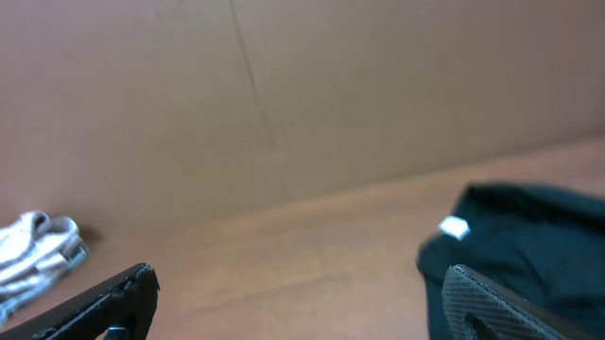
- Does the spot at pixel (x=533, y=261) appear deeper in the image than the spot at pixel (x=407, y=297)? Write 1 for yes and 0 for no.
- 0
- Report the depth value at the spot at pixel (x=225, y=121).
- about 23.8 inches
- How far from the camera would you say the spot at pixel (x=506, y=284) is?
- about 11.8 inches
